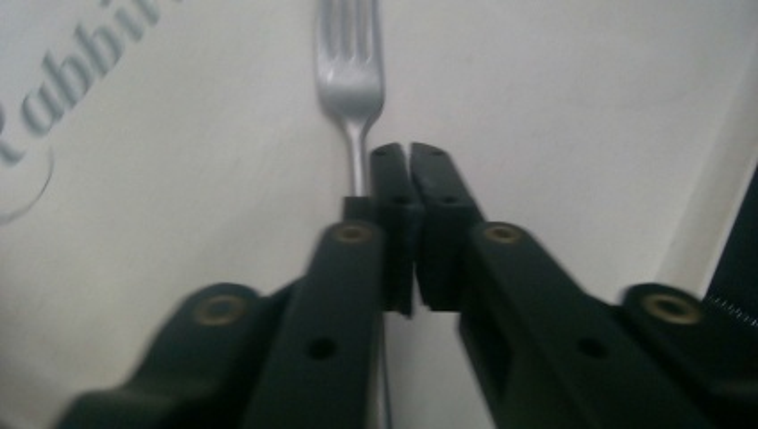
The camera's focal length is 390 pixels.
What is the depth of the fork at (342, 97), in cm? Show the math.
Physical size ≈ 2.3 cm
Endpoints: (319, 97), (383, 97)
Size in the image = 383 - 319 = 64 px
Distance from the camera = focal length · physical size / size in the image = 390 · 2.3 / 64 = 14.0 cm
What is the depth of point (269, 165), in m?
0.127
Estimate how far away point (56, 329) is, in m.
0.108
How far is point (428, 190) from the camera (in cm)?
9.0
